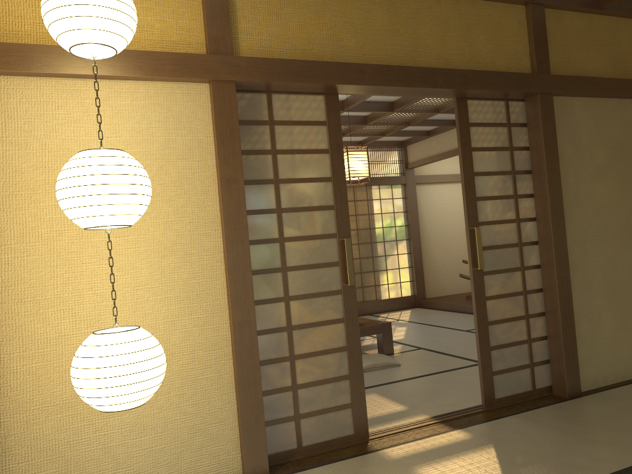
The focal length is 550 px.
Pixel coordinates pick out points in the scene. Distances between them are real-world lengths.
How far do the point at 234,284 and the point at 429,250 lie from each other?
24.3ft

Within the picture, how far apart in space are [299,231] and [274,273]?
31 centimetres

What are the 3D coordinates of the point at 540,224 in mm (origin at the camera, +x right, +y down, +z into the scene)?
(1672, -90, 4080)

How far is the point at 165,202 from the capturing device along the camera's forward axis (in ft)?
9.69

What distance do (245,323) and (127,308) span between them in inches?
24.9

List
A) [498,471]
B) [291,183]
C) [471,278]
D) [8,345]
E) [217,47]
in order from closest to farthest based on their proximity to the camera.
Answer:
[8,345] < [498,471] < [217,47] < [291,183] < [471,278]

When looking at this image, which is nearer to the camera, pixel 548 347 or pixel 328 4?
pixel 328 4

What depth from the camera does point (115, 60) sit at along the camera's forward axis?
2.82 meters

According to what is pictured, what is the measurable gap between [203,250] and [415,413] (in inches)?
78.0

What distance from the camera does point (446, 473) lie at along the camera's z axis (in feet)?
9.47

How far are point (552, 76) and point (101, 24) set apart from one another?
3.24 metres

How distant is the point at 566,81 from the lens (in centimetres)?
409

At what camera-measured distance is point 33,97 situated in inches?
107

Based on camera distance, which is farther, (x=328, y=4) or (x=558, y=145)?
(x=558, y=145)

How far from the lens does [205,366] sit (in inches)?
118

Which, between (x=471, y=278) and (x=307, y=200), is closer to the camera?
(x=307, y=200)

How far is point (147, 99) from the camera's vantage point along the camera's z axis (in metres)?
2.94

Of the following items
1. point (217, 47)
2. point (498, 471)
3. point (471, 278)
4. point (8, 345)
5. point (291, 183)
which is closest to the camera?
point (8, 345)

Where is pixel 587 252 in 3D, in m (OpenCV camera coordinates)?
(2.07, 0.12, 4.18)

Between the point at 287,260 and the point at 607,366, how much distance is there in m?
2.70

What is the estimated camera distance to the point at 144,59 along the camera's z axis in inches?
113

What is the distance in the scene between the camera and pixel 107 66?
281 cm

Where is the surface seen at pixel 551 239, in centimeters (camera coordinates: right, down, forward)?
(172, 2, 400)
